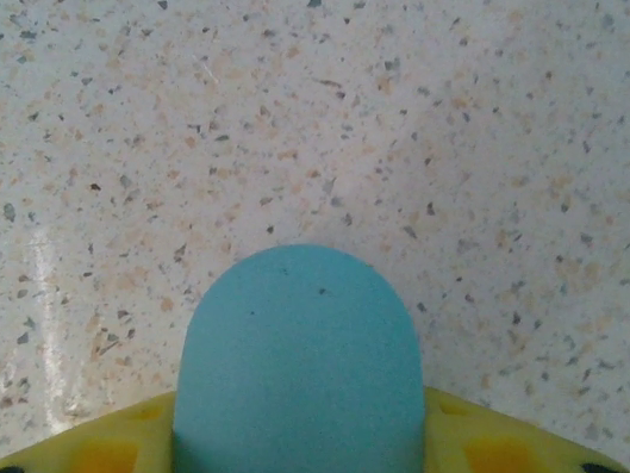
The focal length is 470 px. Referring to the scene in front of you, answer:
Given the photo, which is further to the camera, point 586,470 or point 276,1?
point 276,1

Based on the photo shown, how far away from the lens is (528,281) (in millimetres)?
109

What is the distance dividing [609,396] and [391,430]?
60mm

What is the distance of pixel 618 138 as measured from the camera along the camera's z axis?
121 millimetres

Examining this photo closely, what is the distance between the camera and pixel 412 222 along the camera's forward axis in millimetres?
110

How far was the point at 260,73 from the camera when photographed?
11.7 cm

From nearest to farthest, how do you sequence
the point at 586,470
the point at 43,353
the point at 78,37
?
the point at 586,470
the point at 43,353
the point at 78,37

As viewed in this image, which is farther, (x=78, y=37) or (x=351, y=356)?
(x=78, y=37)

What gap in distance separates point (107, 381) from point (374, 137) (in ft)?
0.27

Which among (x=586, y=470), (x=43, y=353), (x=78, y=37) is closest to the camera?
(x=586, y=470)

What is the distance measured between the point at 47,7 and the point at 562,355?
0.497ft

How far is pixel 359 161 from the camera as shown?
11.3 centimetres

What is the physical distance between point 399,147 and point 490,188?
2.4 cm

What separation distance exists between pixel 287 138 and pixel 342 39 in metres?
0.03

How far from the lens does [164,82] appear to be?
11.4 cm

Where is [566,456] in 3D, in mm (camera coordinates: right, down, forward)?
(35, 30, 65)

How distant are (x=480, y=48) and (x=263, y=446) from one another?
110 mm

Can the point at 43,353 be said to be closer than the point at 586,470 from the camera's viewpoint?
No

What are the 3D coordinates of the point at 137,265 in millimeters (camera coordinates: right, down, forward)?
(-40, 6, 102)

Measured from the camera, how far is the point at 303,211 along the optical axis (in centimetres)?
10.9

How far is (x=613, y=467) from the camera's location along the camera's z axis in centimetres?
6.3

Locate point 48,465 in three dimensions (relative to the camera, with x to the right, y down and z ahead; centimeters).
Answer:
(-3.7, 3.2, 6.1)

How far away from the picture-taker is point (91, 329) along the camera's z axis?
0.320 ft
